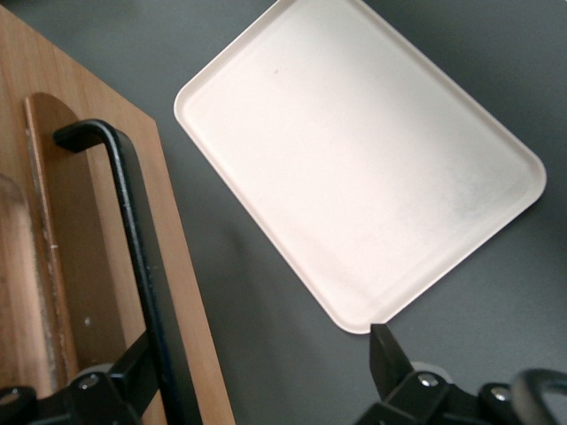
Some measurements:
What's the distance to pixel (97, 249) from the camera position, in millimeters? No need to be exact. 170 millimeters
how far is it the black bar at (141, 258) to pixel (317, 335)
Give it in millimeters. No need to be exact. 284 millimeters
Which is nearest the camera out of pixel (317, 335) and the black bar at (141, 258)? The black bar at (141, 258)
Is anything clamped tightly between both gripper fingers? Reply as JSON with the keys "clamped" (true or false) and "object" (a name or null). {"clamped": false, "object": null}
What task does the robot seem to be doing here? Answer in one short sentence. It seems to be opening or closing a wooden drawer or door by its black handle.
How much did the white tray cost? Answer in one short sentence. I can't tell the tray's price from this photo.
